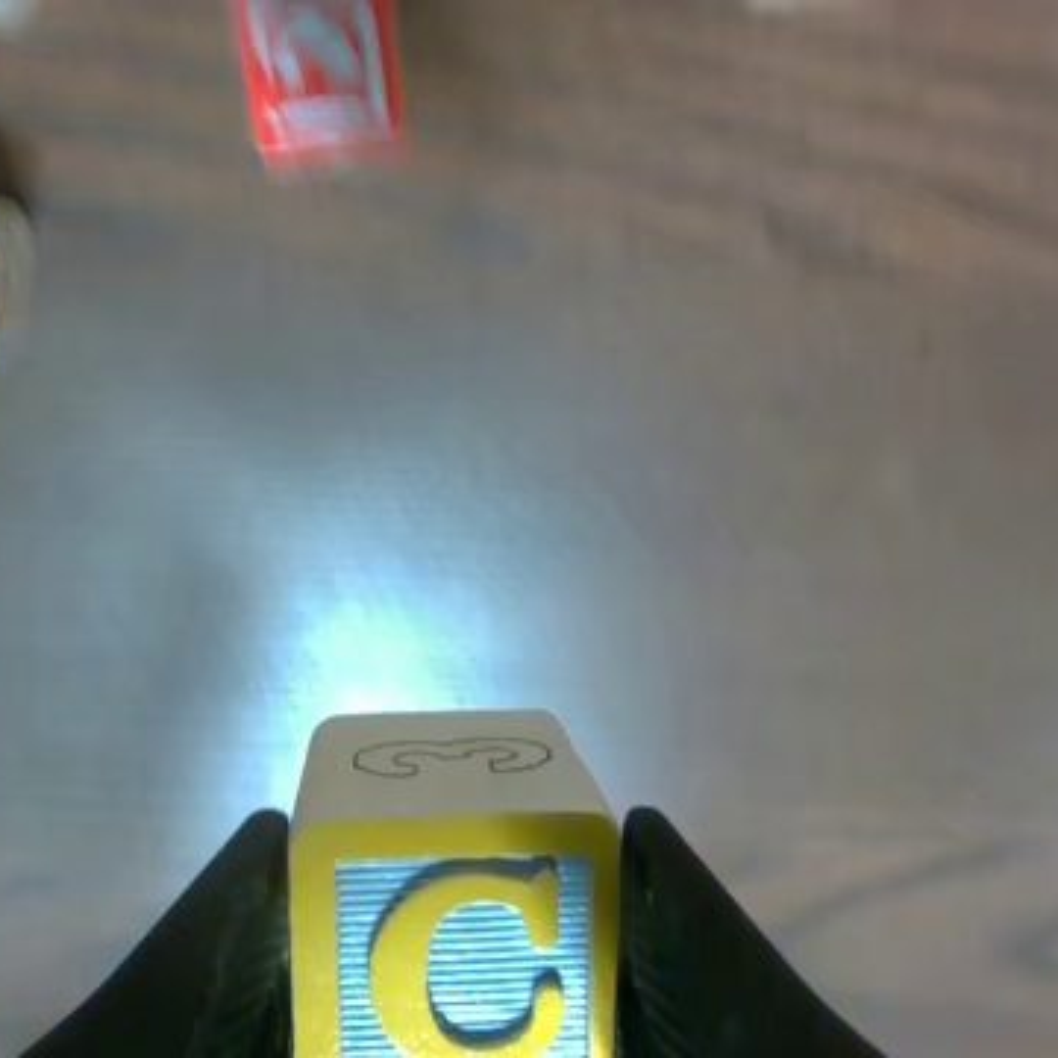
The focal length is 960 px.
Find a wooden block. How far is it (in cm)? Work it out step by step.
Pixel: (321, 54)
Edge pixels: (249, 88), (401, 73)
Apparent span = √((401 − 249)² + (88 − 73)²) = 153 px
Actual span ≈ 2.9 cm
Distance from the camera = focal length × actual span / apparent span = 960 × 2.9 / 153 = 18.2 cm
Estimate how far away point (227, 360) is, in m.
0.228
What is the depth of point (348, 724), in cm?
10.9
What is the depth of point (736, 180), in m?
0.225
